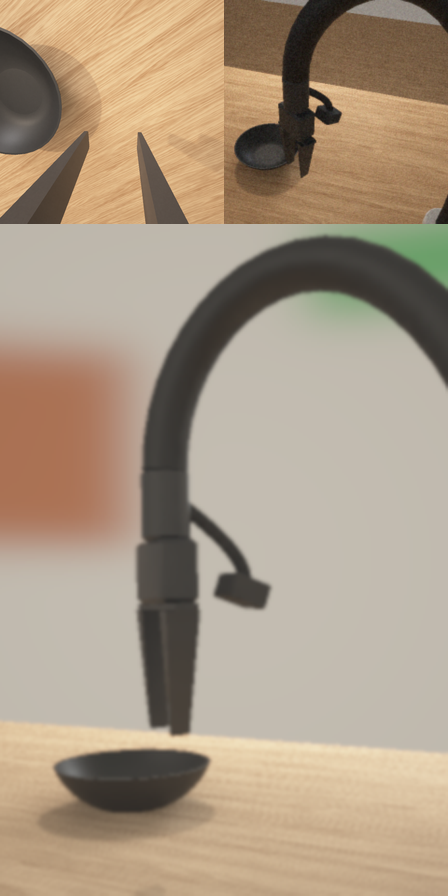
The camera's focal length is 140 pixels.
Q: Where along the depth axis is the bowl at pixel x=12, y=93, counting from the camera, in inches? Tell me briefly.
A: Depth: 8.9 inches.
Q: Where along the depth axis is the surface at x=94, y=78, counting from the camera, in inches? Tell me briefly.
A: Depth: 8.1 inches.
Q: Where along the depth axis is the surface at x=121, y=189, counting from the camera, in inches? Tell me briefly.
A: Depth: 10.7 inches.
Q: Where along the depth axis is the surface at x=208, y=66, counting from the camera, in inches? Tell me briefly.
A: Depth: 7.2 inches.
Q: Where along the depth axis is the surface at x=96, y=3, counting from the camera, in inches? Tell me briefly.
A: Depth: 6.9 inches.
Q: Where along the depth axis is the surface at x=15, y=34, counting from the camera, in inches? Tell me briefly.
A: Depth: 7.9 inches.
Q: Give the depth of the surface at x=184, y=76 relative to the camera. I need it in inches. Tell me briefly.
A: Roughly 7.5 inches.
